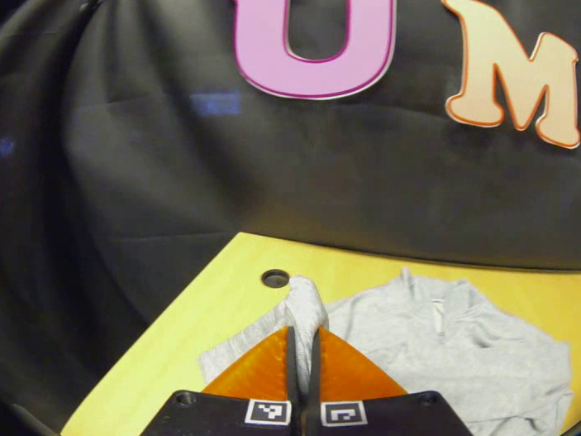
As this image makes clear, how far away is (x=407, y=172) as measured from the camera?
435 millimetres

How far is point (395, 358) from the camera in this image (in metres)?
0.274

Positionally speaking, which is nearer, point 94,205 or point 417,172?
point 417,172

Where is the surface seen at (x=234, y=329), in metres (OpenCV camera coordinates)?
(-0.082, 0.180, 0.342)

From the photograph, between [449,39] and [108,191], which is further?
[108,191]

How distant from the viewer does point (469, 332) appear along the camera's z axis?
0.937ft

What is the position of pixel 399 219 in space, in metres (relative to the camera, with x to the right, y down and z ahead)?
(0.211, 0.004, 0.481)

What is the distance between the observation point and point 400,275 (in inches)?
17.01

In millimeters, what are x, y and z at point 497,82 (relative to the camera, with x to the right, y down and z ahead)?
(353, -269, 293)

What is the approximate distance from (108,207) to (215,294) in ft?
1.253

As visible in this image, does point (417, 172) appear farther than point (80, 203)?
No

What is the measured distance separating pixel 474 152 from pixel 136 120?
0.668 metres

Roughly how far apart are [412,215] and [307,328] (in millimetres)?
410

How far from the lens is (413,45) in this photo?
310 millimetres

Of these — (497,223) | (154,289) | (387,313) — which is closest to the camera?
(387,313)

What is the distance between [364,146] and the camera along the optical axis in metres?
0.428

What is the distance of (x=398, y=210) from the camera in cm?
47.3

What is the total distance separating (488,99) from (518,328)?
0.434 metres

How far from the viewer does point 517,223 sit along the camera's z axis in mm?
388

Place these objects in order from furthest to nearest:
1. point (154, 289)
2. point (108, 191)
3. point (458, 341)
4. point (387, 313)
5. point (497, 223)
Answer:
point (154, 289) > point (108, 191) > point (497, 223) > point (387, 313) > point (458, 341)

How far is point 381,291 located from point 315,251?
0.600 ft

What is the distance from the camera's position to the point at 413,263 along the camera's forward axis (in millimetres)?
494

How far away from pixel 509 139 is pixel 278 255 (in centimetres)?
51.7
